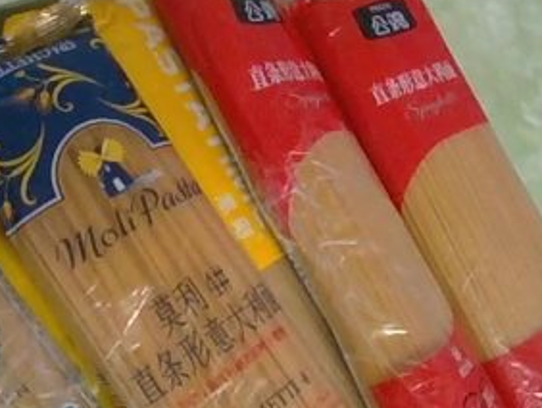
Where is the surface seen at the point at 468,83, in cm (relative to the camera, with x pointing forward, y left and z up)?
(43.7, -11.5, 7.1)

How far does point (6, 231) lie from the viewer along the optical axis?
29.0 cm

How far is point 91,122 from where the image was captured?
0.980 ft

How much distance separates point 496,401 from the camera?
1.161ft

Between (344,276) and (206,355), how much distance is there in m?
0.077

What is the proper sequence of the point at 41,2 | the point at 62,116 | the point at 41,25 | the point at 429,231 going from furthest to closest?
the point at 429,231 > the point at 41,2 > the point at 41,25 > the point at 62,116

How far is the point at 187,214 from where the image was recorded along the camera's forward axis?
11.96 inches

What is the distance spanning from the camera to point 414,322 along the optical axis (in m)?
0.336

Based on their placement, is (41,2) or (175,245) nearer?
(175,245)

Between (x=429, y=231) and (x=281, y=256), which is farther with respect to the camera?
(x=429, y=231)

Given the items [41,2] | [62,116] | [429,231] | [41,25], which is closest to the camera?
[62,116]

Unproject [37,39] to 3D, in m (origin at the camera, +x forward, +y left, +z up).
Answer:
(0.321, 0.100, 0.071)

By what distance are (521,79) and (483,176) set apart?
112 mm

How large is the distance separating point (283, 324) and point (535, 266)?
0.168 metres

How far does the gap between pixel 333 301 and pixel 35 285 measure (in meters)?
0.125

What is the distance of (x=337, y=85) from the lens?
40.0cm

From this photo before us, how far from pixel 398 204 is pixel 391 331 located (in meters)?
0.084

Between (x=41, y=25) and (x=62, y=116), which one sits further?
(x=41, y=25)

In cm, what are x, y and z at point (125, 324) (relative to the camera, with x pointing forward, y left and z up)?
(28.7, 5.4, -4.5)

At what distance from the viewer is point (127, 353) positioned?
287 millimetres

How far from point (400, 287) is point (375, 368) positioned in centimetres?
3.8

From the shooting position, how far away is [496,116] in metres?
0.467

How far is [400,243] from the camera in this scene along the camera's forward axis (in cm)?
35.5
